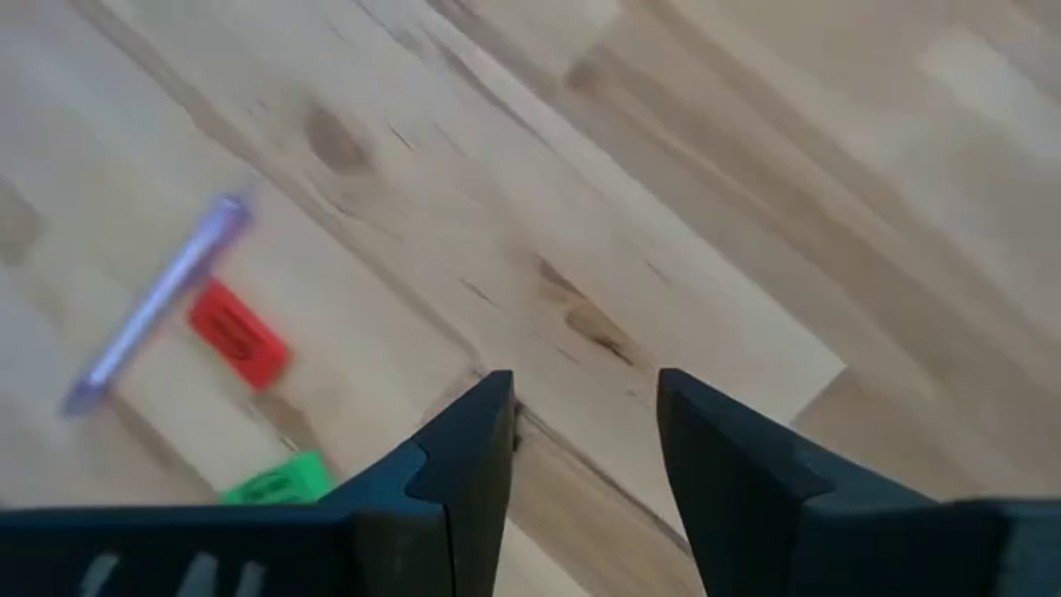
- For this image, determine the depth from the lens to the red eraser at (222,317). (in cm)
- 22.9 cm
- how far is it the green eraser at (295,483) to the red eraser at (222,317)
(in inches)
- 3.0 in
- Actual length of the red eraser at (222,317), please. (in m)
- 0.048 m
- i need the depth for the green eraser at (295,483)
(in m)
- 0.225 m
